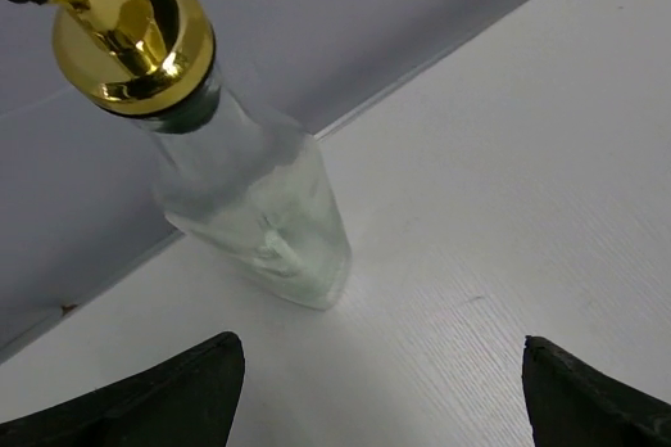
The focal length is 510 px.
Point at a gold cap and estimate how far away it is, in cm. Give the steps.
Position in the image: (132, 40)
Opposite edges: (53, 45), (213, 45)
Apparent size = 213 - 53 = 160 px
Real size ≈ 3.4 cm
Distance from the camera = focal length × real size / apparent size = 510 × 3.4 / 160 = 10.8 cm
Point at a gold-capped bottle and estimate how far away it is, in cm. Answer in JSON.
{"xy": [244, 186], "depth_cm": 17.1}
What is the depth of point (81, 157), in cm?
29.1
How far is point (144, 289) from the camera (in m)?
0.37
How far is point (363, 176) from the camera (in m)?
0.38
